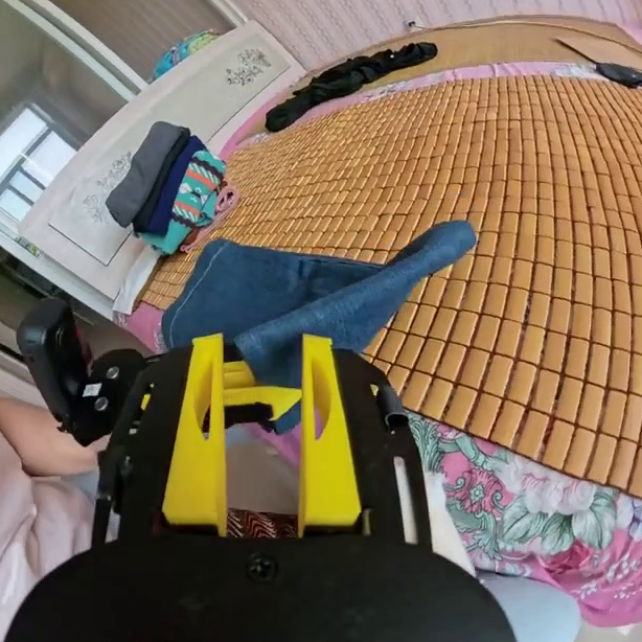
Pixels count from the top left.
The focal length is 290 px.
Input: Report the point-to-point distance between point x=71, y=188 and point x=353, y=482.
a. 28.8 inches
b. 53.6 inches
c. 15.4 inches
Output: b.
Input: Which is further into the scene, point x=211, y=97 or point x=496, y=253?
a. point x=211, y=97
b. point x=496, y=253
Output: a.
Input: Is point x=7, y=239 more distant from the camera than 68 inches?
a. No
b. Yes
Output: a.
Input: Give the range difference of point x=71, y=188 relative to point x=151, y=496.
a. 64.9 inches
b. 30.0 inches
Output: b.
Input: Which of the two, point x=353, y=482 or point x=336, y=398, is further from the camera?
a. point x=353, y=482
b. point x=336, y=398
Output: b.
